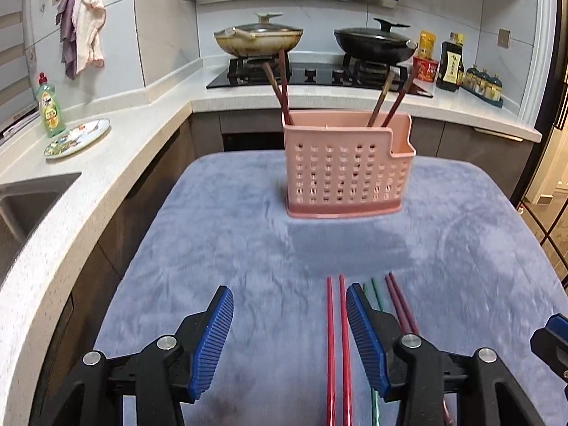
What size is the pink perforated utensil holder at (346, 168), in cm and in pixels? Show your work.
Real size ≈ 15.9 cm
Opposite edges: (349, 111), (349, 217)
Apparent size = 217 − 111 = 106 px
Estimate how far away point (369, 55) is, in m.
0.787
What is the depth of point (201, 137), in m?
0.784
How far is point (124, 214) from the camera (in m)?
0.425
